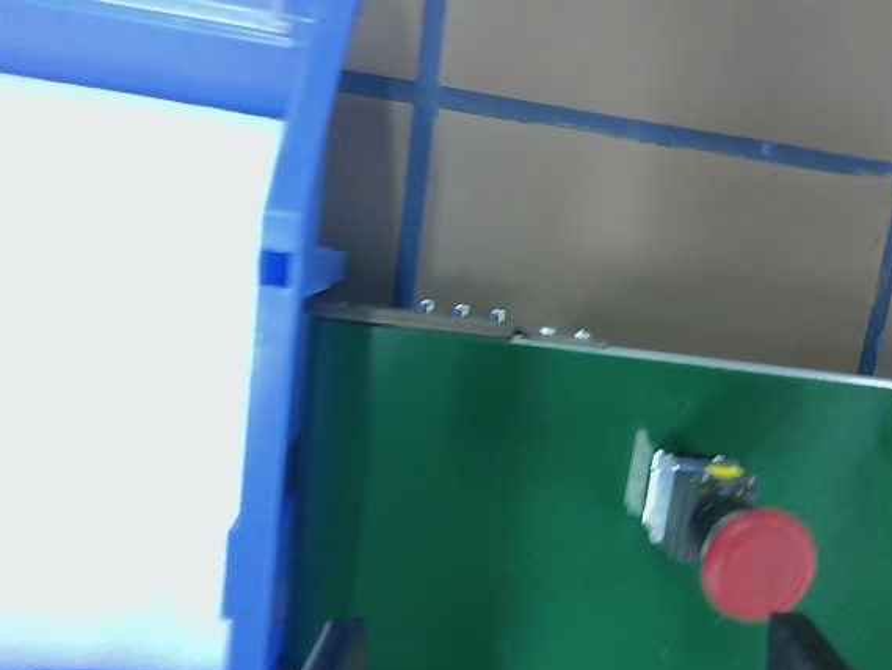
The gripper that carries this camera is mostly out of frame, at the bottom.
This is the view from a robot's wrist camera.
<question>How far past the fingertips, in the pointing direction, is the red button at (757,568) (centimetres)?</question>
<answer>about 9.2 centimetres</answer>
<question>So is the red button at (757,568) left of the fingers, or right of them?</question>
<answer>right</answer>
